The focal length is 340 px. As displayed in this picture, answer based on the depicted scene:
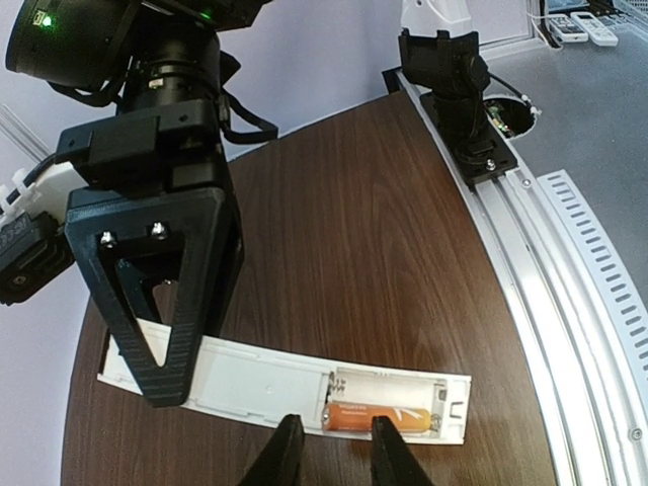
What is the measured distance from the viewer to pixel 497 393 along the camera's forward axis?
0.805 ft

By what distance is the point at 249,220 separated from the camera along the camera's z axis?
484 mm

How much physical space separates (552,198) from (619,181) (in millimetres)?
92

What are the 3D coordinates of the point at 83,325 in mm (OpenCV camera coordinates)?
(-493, 143, 541)

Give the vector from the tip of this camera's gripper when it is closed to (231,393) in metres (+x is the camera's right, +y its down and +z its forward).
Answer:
(-0.038, -0.002, 0.020)

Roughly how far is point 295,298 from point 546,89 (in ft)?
1.498

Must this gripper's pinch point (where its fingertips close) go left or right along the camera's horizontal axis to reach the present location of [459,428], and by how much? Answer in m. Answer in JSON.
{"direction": "right", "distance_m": 0.051}

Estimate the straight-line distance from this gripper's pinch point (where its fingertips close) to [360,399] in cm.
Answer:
3.1

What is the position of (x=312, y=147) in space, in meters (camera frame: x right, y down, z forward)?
(-0.032, -0.167, 0.520)

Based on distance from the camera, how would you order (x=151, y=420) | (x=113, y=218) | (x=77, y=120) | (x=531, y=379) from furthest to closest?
(x=77, y=120), (x=151, y=420), (x=531, y=379), (x=113, y=218)

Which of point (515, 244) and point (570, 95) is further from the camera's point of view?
point (570, 95)

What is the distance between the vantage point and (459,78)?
0.301 m

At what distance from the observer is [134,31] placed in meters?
0.129

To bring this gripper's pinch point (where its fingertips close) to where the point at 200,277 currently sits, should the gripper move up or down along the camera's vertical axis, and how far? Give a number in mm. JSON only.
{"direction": "up", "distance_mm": 44}

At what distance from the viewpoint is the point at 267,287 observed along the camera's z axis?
0.403m

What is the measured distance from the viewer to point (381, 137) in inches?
18.46

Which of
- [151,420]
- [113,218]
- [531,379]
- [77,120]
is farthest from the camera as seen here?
[77,120]

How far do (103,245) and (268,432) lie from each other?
0.269 m

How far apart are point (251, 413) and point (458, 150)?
0.370m

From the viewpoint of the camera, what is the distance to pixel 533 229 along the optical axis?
1.002 feet

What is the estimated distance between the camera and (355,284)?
35.8 centimetres

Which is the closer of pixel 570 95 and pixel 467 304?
pixel 467 304

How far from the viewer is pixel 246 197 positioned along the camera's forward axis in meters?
0.517

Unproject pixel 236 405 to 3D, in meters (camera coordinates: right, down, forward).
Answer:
(-0.035, 0.055, 0.112)

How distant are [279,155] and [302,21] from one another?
0.228 m

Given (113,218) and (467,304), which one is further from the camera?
(467,304)

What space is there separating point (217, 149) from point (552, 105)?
1.500ft
